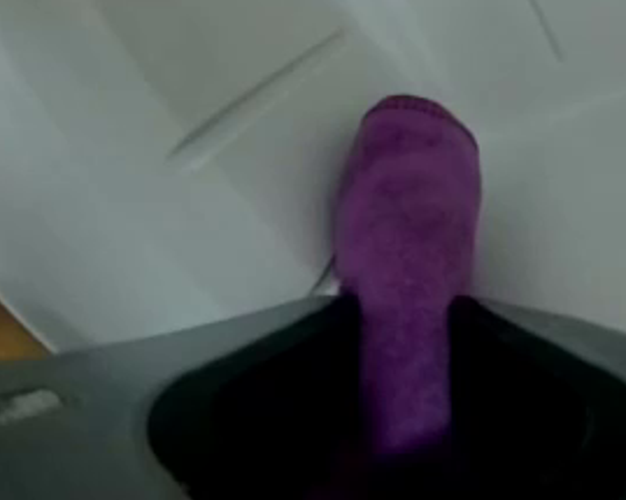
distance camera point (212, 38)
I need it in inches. 4.2 in, roughly.
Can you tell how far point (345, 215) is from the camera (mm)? Roughly 116 mm.
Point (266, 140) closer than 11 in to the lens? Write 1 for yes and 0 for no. 1
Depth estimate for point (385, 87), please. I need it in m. Looks like 0.163 m.
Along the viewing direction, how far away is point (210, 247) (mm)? 108 mm, roughly.
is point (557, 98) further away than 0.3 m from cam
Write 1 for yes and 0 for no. 0
